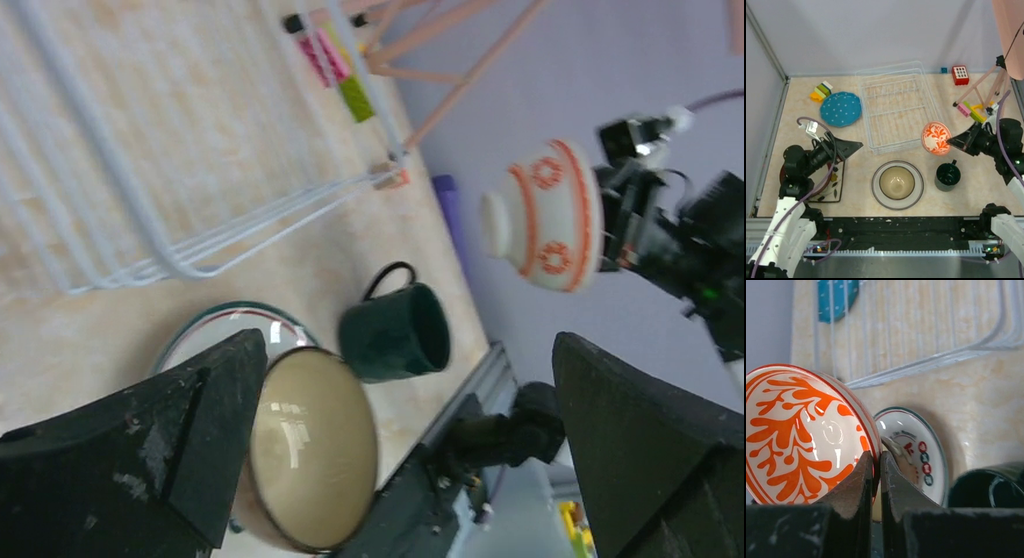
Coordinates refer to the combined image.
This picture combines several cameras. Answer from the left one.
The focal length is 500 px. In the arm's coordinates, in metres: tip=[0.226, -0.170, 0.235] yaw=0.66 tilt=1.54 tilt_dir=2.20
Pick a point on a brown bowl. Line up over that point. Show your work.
Brown bowl: pixel (312, 447)
Spot straight below the gripper: (33, 467)
Offset right in the image ≈ 0.164 m
Offset up in the image ≈ 0.053 m
Image right, in the arm's axes = (cos(yaw), sin(yaw)) = (cos(0.66), sin(0.66)) = (0.790, 0.613)
Image up, in the arm's axes = (-sin(yaw), cos(yaw)) = (-0.613, 0.790)
Move = offset right · image right + offset up · image up = 0.164 · (0.790, 0.613) + 0.053 · (-0.613, 0.790) = (0.097, 0.142) m
Goal = tip + move = (0.226, -0.170) + (0.097, 0.142) = (0.323, -0.028) m
Distance to move = √(0.097² + 0.142²) = 0.172 m
Lined up already (within 0.02 m)? 0.172 ≥ 0.02, so no
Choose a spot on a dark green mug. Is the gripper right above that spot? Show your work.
Dark green mug: pixel (397, 332)
Spot straight below the gripper: (33, 467)
Offset right in the image ≈ 0.214 m
Offset up in the image ≈ 0.167 m
Image right, in the arm's axes = (cos(yaw), sin(yaw)) = (cos(0.66), sin(0.66)) = (0.790, 0.613)
Image up, in the arm's axes = (-sin(yaw), cos(yaw)) = (-0.613, 0.790)
Move = offset right · image right + offset up · image up = 0.214 · (0.790, 0.613) + 0.167 · (-0.613, 0.790) = (0.067, 0.263) m
Goal = tip + move = (0.226, -0.170) + (0.067, 0.263) = (0.293, 0.093) m
Distance to move = √(0.067² + 0.263²) = 0.271 m
Lined up (within 0.02 m)? 0.271 ≥ 0.02, so no
